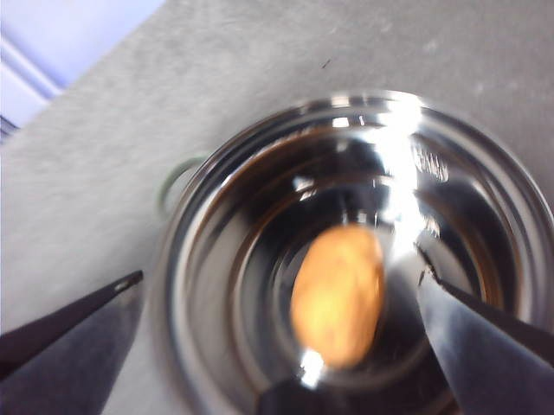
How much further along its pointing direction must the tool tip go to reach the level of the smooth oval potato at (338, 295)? Around 9.5 centimetres forward.
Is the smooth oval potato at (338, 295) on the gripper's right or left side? That's right.
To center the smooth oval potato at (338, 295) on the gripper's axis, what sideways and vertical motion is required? You'd move 3.5 centimetres right and 7.0 centimetres down.
